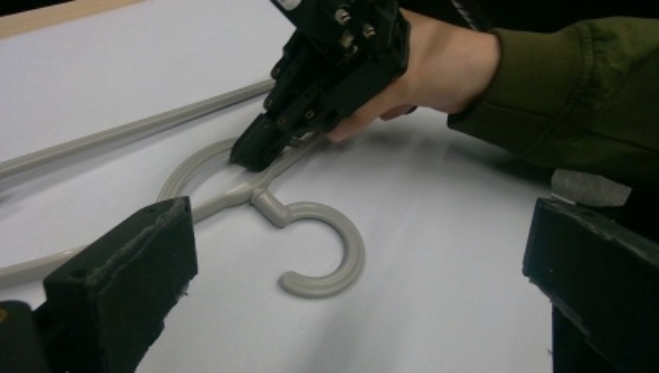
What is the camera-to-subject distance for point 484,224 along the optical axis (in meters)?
0.255

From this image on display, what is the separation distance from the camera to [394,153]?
29.5cm

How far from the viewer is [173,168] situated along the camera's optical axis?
9.48 inches

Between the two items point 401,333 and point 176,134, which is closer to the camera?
point 401,333

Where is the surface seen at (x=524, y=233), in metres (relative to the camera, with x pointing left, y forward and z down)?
(-0.148, 0.255, 0.036)

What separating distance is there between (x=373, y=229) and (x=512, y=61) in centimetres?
14.7

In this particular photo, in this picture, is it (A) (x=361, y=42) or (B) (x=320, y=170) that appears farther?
(B) (x=320, y=170)

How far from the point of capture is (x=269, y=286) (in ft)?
0.631

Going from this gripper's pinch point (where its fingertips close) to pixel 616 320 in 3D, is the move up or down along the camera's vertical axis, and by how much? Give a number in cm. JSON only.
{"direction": "down", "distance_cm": 1.9}

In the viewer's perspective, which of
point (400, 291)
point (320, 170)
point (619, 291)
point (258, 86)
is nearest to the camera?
point (619, 291)

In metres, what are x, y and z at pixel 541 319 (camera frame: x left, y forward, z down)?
(-0.131, 0.208, 0.082)

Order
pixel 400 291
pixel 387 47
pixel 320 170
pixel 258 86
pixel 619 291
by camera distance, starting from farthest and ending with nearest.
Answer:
1. pixel 258 86
2. pixel 320 170
3. pixel 400 291
4. pixel 387 47
5. pixel 619 291

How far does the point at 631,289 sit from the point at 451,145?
269 mm

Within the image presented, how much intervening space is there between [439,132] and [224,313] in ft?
0.826

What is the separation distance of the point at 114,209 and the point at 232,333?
4.35 inches

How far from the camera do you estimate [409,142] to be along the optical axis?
31.0cm

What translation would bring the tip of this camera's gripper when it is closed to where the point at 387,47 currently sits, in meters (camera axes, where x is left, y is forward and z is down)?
(-0.021, 0.067, -0.082)

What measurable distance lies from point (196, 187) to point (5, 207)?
0.346ft

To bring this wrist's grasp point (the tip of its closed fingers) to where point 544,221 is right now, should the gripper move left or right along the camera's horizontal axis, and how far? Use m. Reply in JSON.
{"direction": "right", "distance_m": 0.044}

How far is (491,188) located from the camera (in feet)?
0.937

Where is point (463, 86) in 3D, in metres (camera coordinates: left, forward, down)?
(-0.092, 0.229, -0.069)

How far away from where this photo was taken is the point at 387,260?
0.218m

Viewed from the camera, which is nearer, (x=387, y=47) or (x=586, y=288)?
(x=586, y=288)

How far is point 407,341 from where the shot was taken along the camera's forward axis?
0.184 meters

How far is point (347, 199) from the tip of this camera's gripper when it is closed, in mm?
135

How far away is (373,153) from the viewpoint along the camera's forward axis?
0.953ft

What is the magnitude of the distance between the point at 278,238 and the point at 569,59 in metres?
0.226
